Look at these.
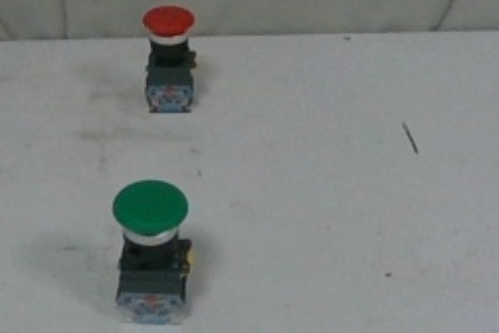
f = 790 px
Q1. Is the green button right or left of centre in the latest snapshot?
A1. Left.

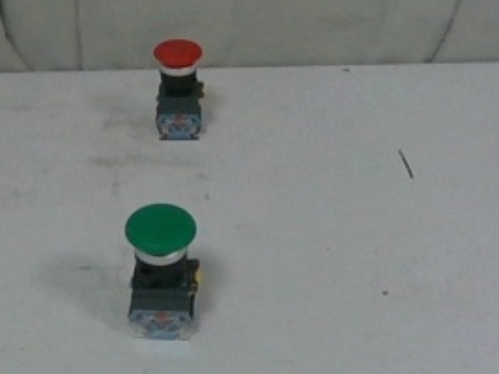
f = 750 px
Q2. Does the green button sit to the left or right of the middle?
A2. Left.

